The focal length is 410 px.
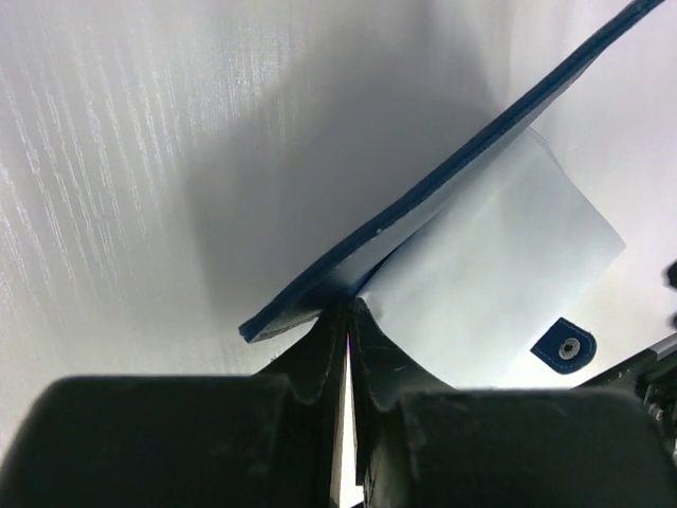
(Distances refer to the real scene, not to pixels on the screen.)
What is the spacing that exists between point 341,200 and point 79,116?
0.08m

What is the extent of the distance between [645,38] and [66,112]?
0.774 feet

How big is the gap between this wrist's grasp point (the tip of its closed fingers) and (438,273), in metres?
0.04

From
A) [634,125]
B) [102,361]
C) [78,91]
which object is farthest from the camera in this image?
[634,125]

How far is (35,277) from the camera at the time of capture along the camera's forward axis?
10.4 cm

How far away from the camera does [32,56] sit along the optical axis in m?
0.09

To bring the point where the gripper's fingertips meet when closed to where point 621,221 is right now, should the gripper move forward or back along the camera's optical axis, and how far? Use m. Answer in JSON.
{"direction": "forward", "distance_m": 0.084}

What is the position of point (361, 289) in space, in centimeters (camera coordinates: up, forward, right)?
(-1.2, 14.8, 0.6)

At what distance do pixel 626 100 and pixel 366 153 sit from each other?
14.9cm

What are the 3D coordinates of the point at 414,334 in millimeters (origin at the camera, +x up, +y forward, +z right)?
(-30, 153, 26)

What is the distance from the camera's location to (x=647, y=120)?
0.697 ft

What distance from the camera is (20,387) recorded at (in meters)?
0.11

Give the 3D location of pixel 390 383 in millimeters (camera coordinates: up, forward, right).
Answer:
(-23, 75, 9)

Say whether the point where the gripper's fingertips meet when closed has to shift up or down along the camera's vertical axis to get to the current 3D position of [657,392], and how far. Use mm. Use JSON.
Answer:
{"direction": "down", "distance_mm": 91}

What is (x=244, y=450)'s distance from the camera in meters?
0.03

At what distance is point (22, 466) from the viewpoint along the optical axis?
0.03 meters

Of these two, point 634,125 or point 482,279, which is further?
point 634,125

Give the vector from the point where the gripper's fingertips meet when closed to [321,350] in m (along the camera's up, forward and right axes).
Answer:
(-0.003, -0.055, -0.006)

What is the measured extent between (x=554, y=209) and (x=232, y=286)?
118 mm

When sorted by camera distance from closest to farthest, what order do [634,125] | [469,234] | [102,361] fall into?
1. [102,361]
2. [469,234]
3. [634,125]

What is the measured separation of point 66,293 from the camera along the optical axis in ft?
0.35

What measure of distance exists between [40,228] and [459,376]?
142 mm

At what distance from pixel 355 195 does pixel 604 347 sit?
237 millimetres

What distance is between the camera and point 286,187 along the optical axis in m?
0.13

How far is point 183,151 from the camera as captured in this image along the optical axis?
0.11m

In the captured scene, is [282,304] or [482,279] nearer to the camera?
[282,304]

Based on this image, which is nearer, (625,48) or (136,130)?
(136,130)
